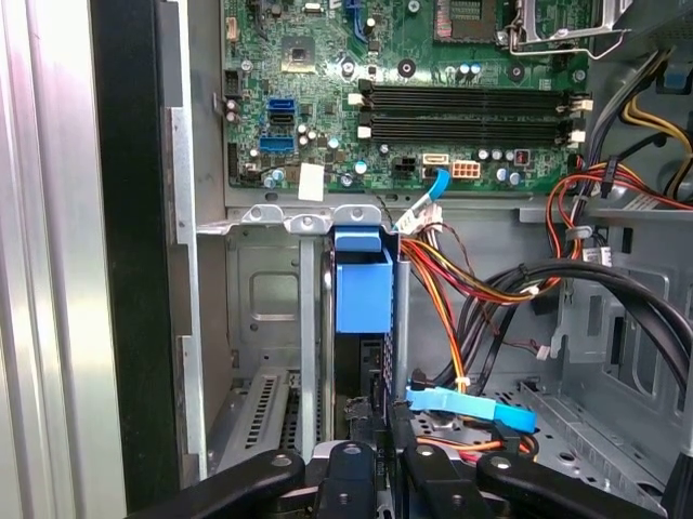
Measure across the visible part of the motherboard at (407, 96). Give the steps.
True size ≈ 23.9 cm
Edge pixels: (224, 96), (586, 96)
Apparent size = 586 - 224 = 362 px
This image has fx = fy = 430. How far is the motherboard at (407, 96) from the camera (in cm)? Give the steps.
Depth = focal length * true size / apparent size = 430 * 23.9 / 362 = 28.4 cm
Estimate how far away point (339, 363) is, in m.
0.170
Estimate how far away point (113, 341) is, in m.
0.142
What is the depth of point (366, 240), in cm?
15.4
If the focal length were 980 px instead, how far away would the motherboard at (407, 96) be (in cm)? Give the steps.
Depth = focal length * true size / apparent size = 980 * 23.9 / 362 = 64.7 cm
